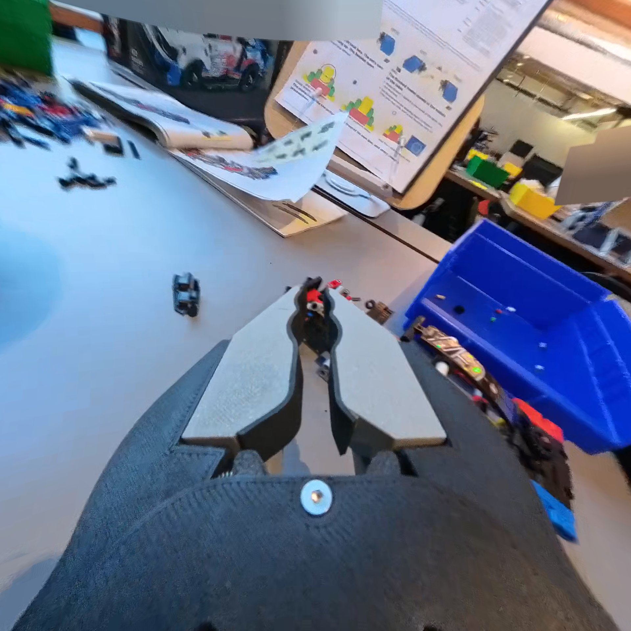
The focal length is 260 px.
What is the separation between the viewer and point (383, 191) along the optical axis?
0.474 m

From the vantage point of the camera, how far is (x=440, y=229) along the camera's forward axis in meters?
1.747

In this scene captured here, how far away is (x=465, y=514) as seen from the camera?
0.156 ft

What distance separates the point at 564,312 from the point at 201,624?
576 millimetres

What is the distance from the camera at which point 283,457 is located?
0.168 metres

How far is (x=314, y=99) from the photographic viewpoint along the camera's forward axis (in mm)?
473

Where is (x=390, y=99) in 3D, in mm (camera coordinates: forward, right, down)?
(460, 130, -375)

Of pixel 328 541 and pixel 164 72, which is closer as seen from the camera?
pixel 328 541

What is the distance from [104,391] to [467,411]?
19.0cm

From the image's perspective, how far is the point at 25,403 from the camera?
141mm

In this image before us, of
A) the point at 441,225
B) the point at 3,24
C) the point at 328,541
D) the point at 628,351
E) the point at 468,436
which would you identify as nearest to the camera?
the point at 328,541

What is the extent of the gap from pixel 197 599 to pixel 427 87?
631 millimetres

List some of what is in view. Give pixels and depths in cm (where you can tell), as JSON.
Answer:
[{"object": "model", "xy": [314, 300]}, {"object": "bin", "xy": [532, 327], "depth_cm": 45.2}]

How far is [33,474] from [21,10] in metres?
0.641

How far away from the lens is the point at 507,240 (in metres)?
0.439

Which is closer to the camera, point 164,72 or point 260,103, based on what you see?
point 260,103

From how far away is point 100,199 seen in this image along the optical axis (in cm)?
27.8

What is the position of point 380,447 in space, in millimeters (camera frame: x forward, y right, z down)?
(65, 16, 32)
